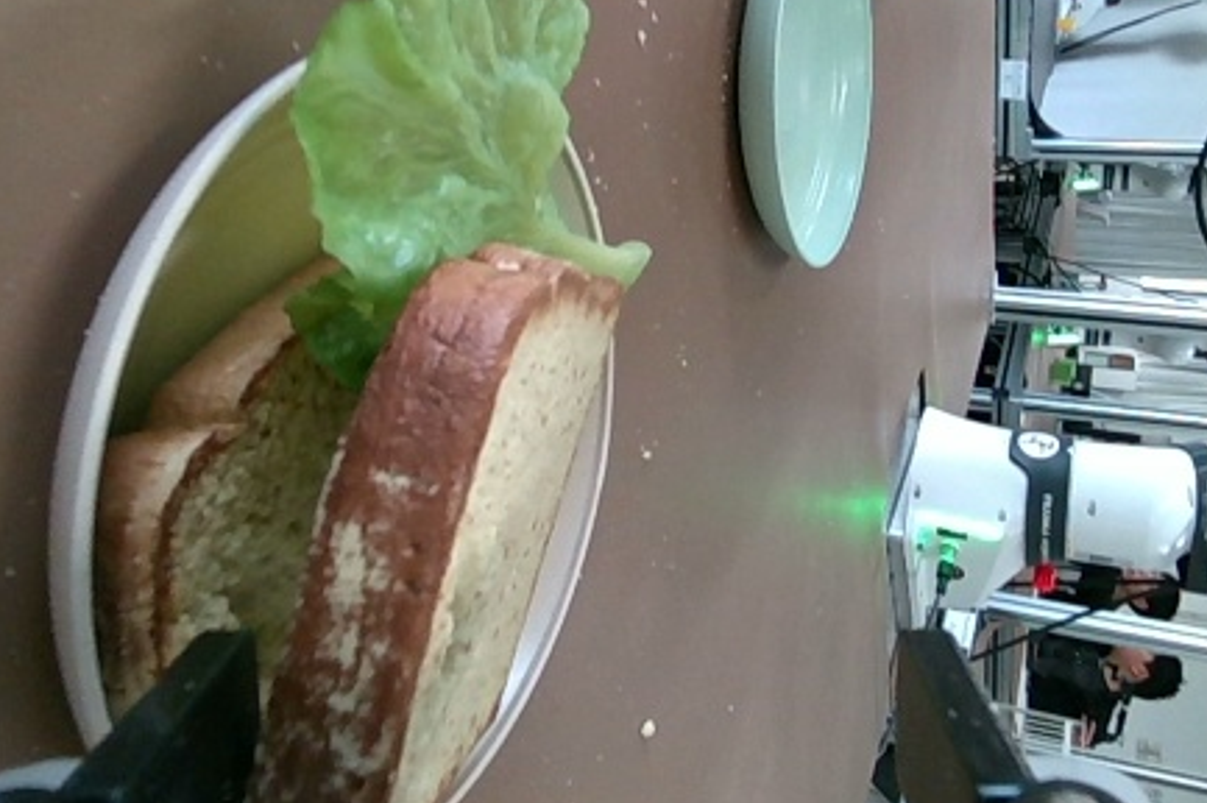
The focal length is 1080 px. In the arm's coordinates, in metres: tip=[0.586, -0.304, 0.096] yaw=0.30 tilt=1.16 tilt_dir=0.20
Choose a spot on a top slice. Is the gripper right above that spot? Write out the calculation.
Top slice: pixel (433, 539)
Spot straight below the gripper: (463, 623)
Offset right in the picture: about -0.014 m
Offset up in the picture: about 0.021 m
Picture right, in the arm's axes = (cos(yaw), sin(yaw)) = (cos(0.30), sin(0.30)) = (0.955, 0.296)
Picture up, in the arm's axes = (-sin(yaw), cos(yaw)) = (-0.296, 0.955)
Move = offset right * picture right + offset up * picture up = -0.014 * (0.955, 0.296) + 0.021 * (-0.296, 0.955) = (-0.020, 0.016) m
New position = tip + move = (0.586, -0.304) + (-0.020, 0.016) = (0.566, -0.288) m
Distance to move = sqrt((-0.020)^2 + 0.016^2) = 0.026 m
Lined up (within 0.02 m)? 0.026 >= 0.02, so no
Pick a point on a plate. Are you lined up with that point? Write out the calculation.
Plate: pixel (218, 238)
Spot straight below the gripper: (463, 623)
Offset right in the picture: about 0.028 m (measured parallel to the ground, though from here the point appears left of the landing spot)
Offset up in the picture: about 0.053 m
Picture right, in the arm's axes = (cos(yaw), sin(yaw)) = (cos(0.30), sin(0.30)) = (0.955, 0.296)
Picture up, in the arm's axes = (-sin(yaw), cos(yaw)) = (-0.296, 0.955)
Move = offset right * picture right + offset up * picture up = 0.028 * (0.955, 0.296) + 0.053 * (-0.296, 0.955) = (0.011, 0.059) m
New position = tip + move = (0.586, -0.304) + (0.011, 0.059) = (0.597, -0.245) m
Distance to move = sqrt(0.011^2 + 0.059^2) = 0.060 m
Lined up (within 0.02 m)? 0.060 >= 0.02, so no
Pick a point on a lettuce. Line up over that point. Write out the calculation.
Lettuce: pixel (444, 76)
Spot straight below the gripper: (463, 623)
Offset right in the picture: about 0.042 m
Offset up in the picture: about 0.085 m
Picture right, in the arm's axes = (cos(yaw), sin(yaw)) = (cos(0.30), sin(0.30)) = (0.955, 0.296)
Picture up, in the arm's axes = (-sin(yaw), cos(yaw)) = (-0.296, 0.955)
Move = offset right * picture right + offset up * picture up = 0.042 * (0.955, 0.296) + 0.085 * (-0.296, 0.955) = (0.015, 0.094) m
New position = tip + move = (0.586, -0.304) + (0.015, 0.094) = (0.601, -0.210) m
Distance to move = sqrt(0.015^2 + 0.094^2) = 0.095 m
Lined up to begin with (within 0.02 m)? 0.095 >= 0.02, so no
